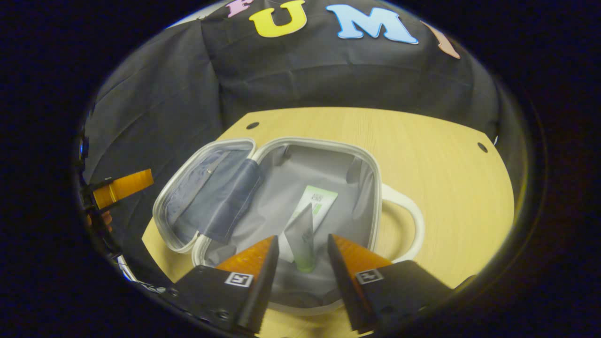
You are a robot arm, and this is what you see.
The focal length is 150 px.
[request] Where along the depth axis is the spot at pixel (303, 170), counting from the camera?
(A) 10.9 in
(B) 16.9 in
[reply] A
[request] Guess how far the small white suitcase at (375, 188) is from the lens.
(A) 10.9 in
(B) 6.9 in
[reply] B
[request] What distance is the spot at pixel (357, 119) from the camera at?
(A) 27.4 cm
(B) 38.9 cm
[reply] B
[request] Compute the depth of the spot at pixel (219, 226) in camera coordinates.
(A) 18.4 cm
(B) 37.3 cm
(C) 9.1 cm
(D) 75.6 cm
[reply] A
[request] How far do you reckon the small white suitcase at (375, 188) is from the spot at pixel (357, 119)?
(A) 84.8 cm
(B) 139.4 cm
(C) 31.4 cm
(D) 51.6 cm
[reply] C
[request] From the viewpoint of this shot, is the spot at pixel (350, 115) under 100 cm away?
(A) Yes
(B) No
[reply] A
